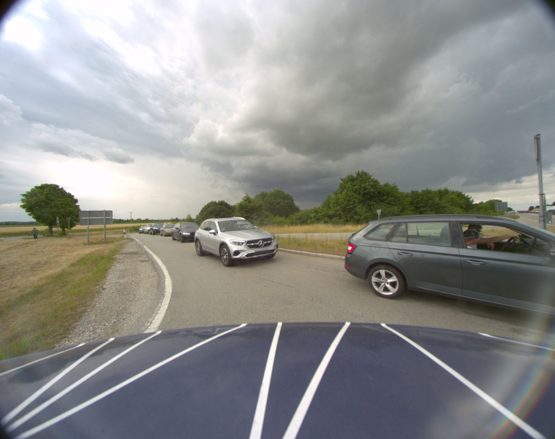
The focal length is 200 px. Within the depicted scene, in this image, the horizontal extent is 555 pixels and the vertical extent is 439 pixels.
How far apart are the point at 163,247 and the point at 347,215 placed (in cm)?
2681

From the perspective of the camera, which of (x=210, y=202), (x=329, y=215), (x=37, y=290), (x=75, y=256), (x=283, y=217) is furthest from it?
(x=210, y=202)

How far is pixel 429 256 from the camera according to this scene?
309cm

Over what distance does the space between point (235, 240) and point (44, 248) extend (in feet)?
64.3

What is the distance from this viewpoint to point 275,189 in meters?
42.9

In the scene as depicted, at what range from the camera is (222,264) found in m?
6.68

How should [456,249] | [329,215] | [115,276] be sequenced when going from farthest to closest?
[329,215]
[115,276]
[456,249]

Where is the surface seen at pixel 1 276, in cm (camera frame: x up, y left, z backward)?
(-207, 993, -738)

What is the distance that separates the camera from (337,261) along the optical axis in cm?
674

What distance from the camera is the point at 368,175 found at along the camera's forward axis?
36.1 metres

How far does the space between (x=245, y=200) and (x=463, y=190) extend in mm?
46889

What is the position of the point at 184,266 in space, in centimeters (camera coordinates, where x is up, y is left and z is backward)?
(-177, 351, -766)

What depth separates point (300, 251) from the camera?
8.53 metres

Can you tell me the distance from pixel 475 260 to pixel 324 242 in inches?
266

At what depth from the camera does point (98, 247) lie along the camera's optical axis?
15.7 meters

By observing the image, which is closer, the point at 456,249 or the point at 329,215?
the point at 456,249

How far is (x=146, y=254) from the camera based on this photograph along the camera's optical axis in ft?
35.8

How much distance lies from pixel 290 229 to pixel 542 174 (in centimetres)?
2113

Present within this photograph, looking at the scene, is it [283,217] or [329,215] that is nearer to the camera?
[329,215]

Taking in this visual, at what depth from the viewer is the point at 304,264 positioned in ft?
23.0

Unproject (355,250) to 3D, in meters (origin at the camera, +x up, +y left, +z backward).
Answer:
(-0.61, -1.55, -3.96)

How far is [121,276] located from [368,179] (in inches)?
1487

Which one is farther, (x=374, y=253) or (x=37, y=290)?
(x=37, y=290)
